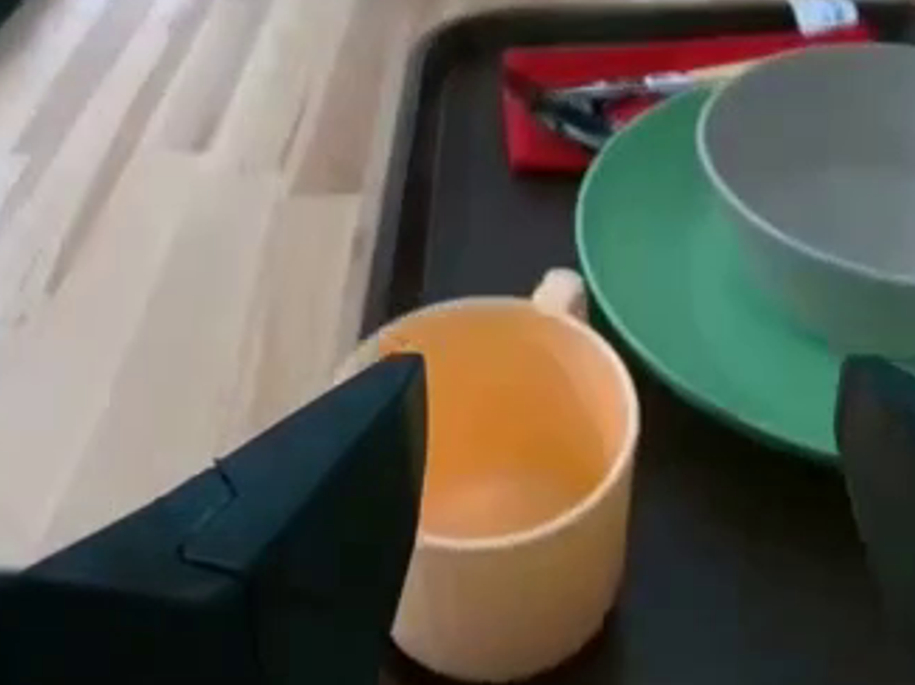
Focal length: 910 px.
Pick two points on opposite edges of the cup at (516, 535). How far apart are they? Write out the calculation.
Physical span: about 11.3 cm
Endpoints: (480, 297), (538, 672)
Span in the image = sqrt((538 - 480)^2 + (672 - 297)^2) = 379 px
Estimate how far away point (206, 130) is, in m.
0.527
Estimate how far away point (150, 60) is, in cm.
59.1
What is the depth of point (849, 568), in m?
0.307
